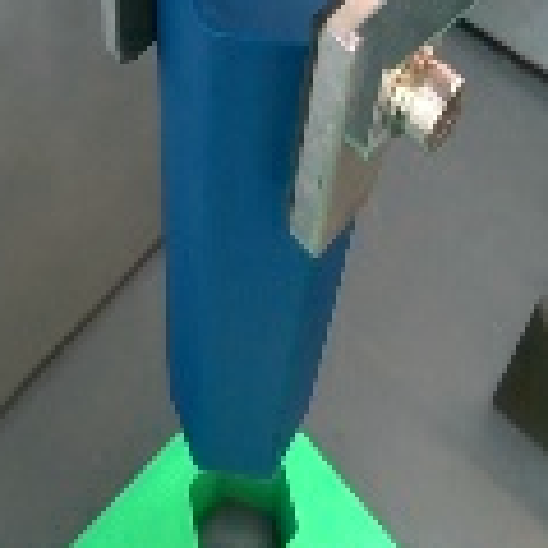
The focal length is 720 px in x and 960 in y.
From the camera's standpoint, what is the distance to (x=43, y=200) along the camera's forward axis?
425mm

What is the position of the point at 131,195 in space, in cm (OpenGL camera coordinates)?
(-9.3, 3.8, -46.3)

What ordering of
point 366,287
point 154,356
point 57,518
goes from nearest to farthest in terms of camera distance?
point 57,518 < point 154,356 < point 366,287

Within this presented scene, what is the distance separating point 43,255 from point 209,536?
0.159 metres

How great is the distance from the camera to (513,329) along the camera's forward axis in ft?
1.568

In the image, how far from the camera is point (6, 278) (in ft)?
1.347

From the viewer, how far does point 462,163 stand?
54.4cm

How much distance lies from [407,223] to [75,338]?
233 millimetres

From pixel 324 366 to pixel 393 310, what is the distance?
0.057 m

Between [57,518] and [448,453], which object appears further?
[448,453]

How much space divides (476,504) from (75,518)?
0.223m

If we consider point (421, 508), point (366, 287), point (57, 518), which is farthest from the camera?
point (366, 287)

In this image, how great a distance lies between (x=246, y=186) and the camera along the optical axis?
157 mm

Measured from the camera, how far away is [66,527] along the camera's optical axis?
1.275 ft

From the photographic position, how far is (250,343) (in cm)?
19.2

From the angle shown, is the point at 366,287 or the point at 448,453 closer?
the point at 448,453

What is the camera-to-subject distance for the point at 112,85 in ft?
1.487

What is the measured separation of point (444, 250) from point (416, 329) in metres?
0.056

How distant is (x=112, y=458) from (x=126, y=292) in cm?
8.9

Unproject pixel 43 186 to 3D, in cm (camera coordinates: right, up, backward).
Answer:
(-14.0, 4.0, -42.4)

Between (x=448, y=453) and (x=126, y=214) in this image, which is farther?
(x=126, y=214)

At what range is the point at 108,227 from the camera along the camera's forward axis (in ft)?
1.487

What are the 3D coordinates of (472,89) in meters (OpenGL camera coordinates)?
(0.153, 0.108, -0.584)
